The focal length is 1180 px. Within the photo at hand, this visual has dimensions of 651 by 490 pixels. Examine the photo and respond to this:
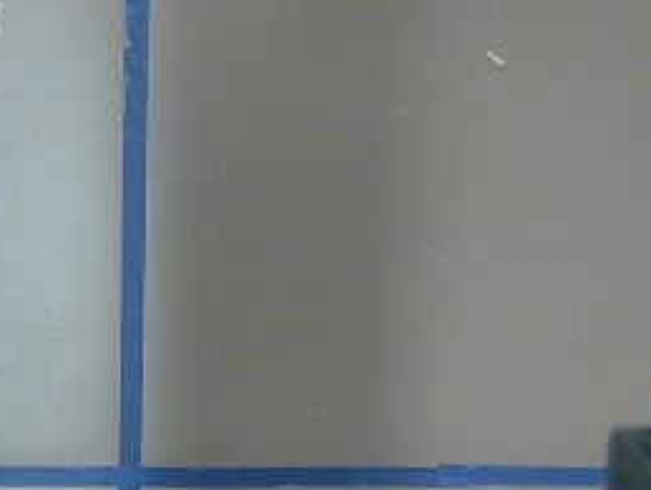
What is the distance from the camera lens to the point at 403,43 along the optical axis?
47.7 cm

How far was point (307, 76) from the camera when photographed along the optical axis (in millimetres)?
475

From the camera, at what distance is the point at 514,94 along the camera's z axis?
0.49 metres

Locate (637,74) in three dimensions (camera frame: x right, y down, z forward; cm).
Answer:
(12.5, -7.0, 49.6)

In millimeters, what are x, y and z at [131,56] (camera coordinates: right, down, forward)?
(-77, -75, 461)

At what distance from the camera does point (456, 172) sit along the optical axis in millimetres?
497

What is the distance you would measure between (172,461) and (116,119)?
15.4 cm

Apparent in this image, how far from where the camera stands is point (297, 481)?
529 millimetres

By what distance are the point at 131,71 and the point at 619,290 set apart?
0.23 m

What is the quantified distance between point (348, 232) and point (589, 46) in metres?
0.12

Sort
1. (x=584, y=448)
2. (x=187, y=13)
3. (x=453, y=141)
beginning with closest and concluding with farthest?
(x=187, y=13) < (x=453, y=141) < (x=584, y=448)

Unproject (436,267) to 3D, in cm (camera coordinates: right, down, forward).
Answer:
(4.6, 0.9, 50.8)

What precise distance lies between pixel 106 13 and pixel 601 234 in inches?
8.92

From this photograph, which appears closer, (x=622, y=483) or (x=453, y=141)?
(x=622, y=483)

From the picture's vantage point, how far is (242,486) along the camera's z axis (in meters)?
0.53

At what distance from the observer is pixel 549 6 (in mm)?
481

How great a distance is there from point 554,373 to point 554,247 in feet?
0.19

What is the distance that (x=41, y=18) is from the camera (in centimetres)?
45.1

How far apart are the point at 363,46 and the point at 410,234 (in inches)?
3.25

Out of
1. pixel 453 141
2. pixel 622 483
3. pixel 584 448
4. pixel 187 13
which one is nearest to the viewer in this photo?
pixel 622 483

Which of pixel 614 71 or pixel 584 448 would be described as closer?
pixel 614 71

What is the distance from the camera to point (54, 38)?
0.45 m
